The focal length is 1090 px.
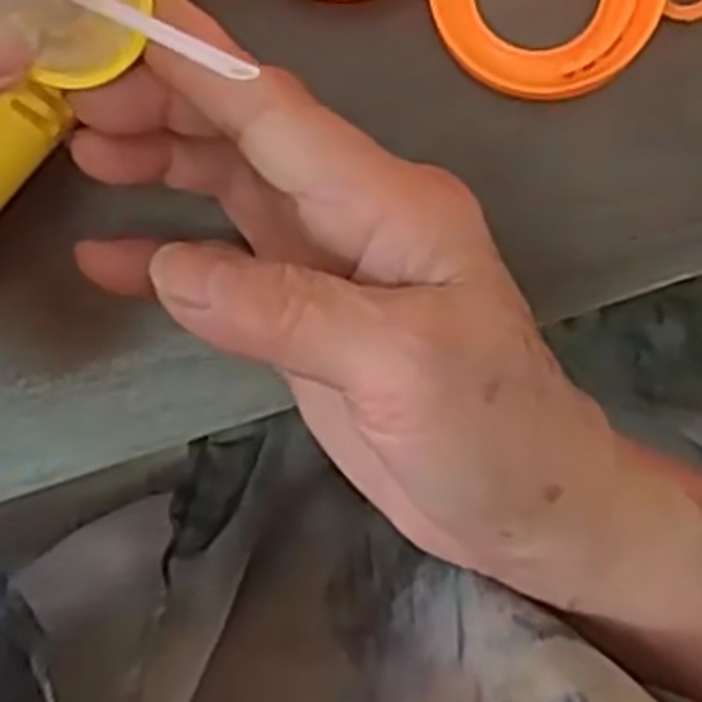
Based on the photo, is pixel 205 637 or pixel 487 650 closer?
pixel 487 650

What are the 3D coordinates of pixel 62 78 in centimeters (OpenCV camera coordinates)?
(-6.1, -5.8, 22.6)

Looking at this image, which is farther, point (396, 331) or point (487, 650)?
point (487, 650)

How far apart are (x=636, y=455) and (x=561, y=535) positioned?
0.025 meters

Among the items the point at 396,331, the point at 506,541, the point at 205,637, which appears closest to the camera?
the point at 396,331

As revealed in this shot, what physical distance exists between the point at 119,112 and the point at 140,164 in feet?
0.052

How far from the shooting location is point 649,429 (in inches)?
14.32

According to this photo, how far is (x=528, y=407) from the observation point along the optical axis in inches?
8.69

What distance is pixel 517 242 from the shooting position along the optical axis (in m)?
0.269

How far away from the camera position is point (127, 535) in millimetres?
362

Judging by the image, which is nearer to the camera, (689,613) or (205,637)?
(689,613)

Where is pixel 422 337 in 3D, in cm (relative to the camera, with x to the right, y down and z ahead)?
(1.4, -0.3, 21.0)

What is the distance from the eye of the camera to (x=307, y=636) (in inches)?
11.87

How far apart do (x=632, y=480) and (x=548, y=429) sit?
0.028 m

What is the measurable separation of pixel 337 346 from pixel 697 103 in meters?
0.122

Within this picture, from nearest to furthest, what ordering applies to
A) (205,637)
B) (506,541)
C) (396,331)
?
(396,331) < (506,541) < (205,637)

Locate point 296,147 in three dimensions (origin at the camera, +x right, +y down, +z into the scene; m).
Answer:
(-0.011, -0.043, 0.224)

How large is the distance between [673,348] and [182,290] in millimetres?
232

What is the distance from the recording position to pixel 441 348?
0.210 metres

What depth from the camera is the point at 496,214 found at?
27.0 centimetres

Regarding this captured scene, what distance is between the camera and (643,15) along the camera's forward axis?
263 millimetres

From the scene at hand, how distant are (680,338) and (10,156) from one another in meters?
0.252

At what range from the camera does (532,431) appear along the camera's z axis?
0.222 metres
